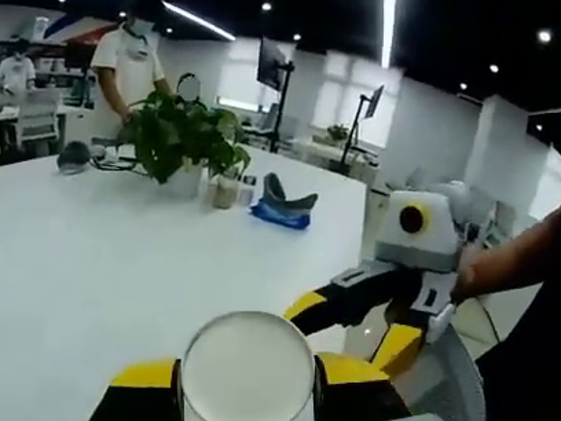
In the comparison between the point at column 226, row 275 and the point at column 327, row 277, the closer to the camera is the point at column 226, row 275.
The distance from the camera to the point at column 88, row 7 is 143.9 in.
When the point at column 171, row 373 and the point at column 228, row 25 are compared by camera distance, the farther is the point at column 228, row 25.
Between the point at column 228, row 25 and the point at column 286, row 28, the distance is 48.2 in.
